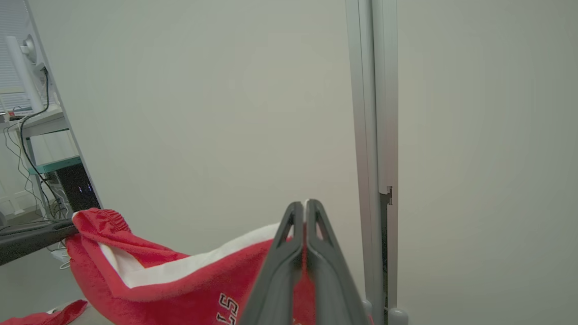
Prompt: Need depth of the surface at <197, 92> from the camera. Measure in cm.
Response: 59.1 cm

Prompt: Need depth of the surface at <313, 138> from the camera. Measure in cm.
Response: 48.1 cm

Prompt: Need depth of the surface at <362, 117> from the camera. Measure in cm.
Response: 42.8 cm

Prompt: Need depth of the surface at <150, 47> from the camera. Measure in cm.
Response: 59.7 cm

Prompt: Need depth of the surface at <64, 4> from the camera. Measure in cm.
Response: 66.2 cm

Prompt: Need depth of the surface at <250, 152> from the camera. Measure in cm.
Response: 56.8 cm

